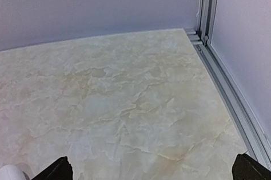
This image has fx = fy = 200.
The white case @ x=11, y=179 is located 0.187 m from the end effector's fingertips.
